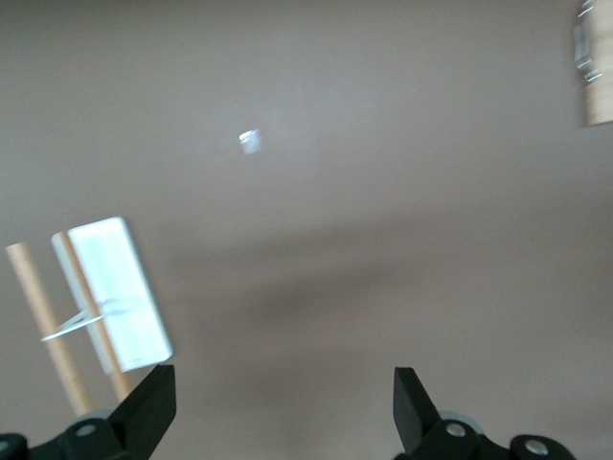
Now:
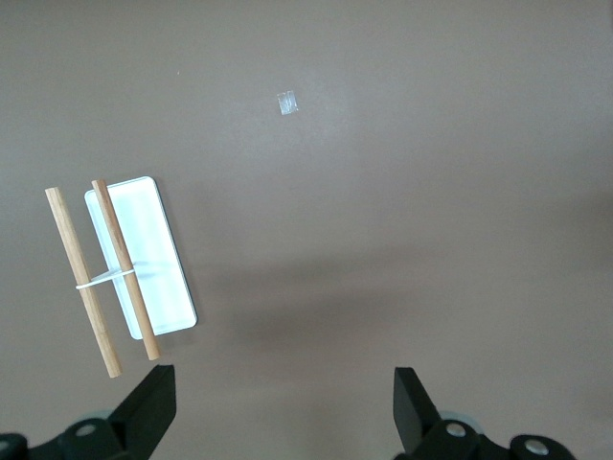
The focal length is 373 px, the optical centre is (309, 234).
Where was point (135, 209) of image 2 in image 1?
[105, 248]
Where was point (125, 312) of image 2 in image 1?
[101, 348]
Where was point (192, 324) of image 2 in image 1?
[169, 356]
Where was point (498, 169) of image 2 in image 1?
[460, 199]
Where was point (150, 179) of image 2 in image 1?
[120, 219]
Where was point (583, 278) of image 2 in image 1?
[544, 301]
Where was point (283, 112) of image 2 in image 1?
[246, 152]
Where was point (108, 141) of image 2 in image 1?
[75, 183]
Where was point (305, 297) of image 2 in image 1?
[275, 327]
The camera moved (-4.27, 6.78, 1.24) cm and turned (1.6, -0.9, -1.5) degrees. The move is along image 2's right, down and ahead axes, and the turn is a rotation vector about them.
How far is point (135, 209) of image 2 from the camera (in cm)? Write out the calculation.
Same point in image 1: (105, 248)
Lens distortion: small
Corrected for the turn = (105, 248) rotated by (-1.6, 0.9, 1.5) degrees = (112, 253)
Disparity in y = 253 − 209 = 44 px
Pixels from centre = 253 − 234 = 19 px
Depth = (focal length × move down − pixels from centre × move ahead) / disparity = (373 × 6.78 − 19 × 1.24) / 44 = (2528.94 − 23.56) / 44 = 2505.38 / 44 = 56.9 cm
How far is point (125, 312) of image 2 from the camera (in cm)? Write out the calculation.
Same point in image 1: (101, 348)
Lens distortion: small
Corrected for the turn = (101, 348) rotated by (-1.6, 0.9, 1.5) degrees = (104, 353)
Disparity in y = 353 − 312 = 41 px
Pixels from centre = 353 − 234 = 119 px
Depth = (focal length × move down − pixels from centre × move ahead) / disparity = (373 × 6.78 − 119 × 1.24) / 41 = (2528.94 − 147.56) / 41 = 2381.38 / 41 = 58.1 cm
